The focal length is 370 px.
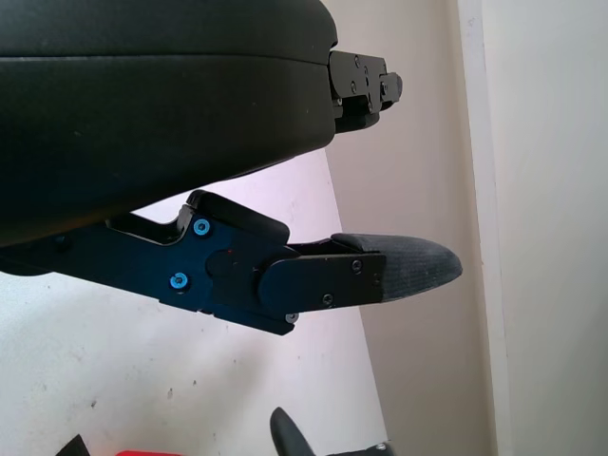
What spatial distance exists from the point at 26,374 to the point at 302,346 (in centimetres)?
31.7

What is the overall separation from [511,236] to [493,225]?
0.036 meters

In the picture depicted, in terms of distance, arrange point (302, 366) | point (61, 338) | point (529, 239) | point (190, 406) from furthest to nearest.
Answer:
point (529, 239)
point (302, 366)
point (190, 406)
point (61, 338)

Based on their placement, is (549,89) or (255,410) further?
(549,89)

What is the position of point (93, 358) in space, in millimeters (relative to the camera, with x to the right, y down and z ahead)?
(-111, 71, 196)

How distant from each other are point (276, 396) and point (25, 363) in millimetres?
253

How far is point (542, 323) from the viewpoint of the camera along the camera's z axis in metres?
0.621

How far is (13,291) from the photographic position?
0.166 meters

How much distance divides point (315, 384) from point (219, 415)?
0.674 ft

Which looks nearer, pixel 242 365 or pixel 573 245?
pixel 242 365

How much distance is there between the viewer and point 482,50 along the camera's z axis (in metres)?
0.492

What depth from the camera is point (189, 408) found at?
25.5 cm

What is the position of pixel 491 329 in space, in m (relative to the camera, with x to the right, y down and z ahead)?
(0.329, 0.183, 0.645)

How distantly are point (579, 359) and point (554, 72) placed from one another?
1.555 feet

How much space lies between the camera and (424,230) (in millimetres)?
615

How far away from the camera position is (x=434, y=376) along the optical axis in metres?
0.714

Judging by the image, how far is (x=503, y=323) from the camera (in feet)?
2.092

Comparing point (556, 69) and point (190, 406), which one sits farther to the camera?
point (556, 69)

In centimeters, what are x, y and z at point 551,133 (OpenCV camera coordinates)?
(34.8, -12.7, 51.7)

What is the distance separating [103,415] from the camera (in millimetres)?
195

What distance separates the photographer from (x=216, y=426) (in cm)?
27.9

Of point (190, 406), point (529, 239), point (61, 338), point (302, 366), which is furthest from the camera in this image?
point (529, 239)

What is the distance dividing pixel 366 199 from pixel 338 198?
0.151ft
